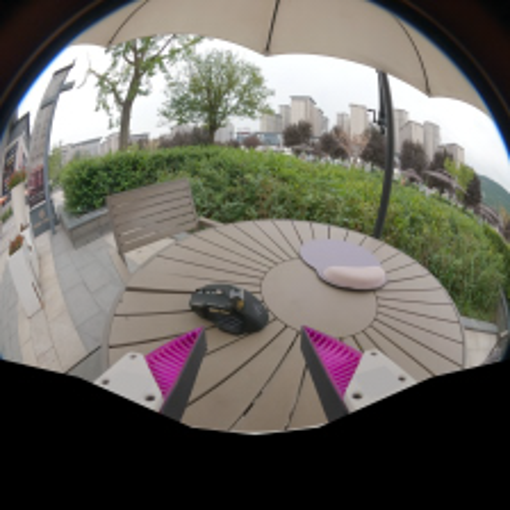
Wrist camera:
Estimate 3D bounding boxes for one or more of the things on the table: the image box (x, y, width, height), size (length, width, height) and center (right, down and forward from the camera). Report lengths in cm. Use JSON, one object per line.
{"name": "black computer mouse", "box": [189, 285, 80, 50], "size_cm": [12.3, 6.0, 3.6], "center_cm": [-4.2, 8.3, 30.0]}

